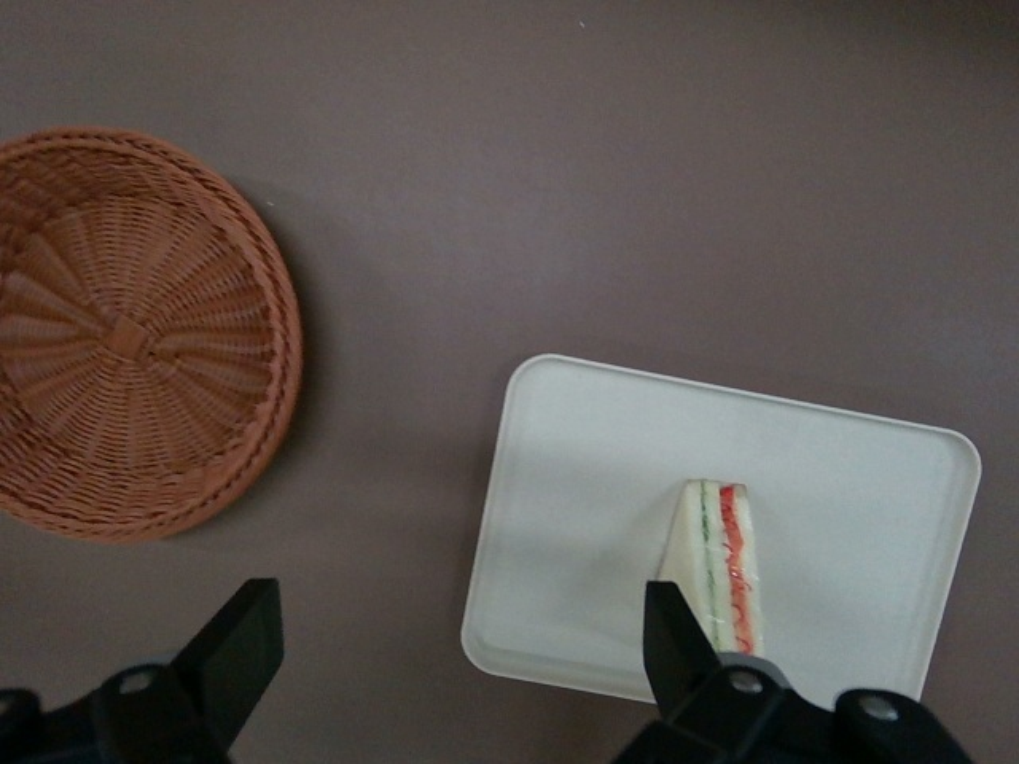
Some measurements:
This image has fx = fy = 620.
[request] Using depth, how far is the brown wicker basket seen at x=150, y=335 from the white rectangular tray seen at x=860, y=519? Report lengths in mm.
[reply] ~574 millimeters
